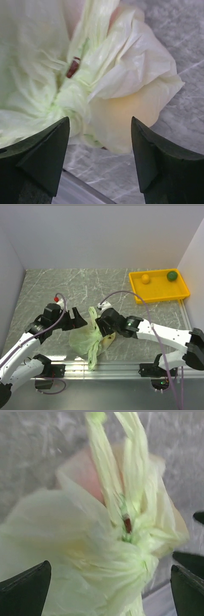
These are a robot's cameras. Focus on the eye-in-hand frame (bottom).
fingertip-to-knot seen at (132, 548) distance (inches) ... 4
